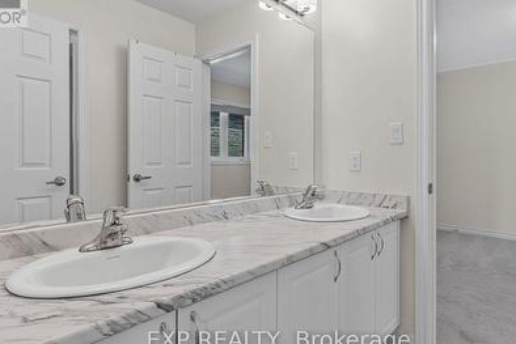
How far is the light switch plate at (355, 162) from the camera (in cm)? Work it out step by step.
Edge pixels: (355, 150), (355, 171)
Physical size ≈ 13.3 cm
Size in pixels = 171 - 150 = 21 px
Focal length ≈ 330 px
Distance = focal length · physical size / size in pixels = 330 · 13.3 / 21 = 209.0 cm
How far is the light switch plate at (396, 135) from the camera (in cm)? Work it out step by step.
Edge pixels: (396, 122), (396, 144)
Physical size ≈ 12.8 cm
Size in pixels = 144 - 122 = 22 px
Distance = focal length · physical size / size in pixels = 330 · 12.8 / 22 = 192.0 cm
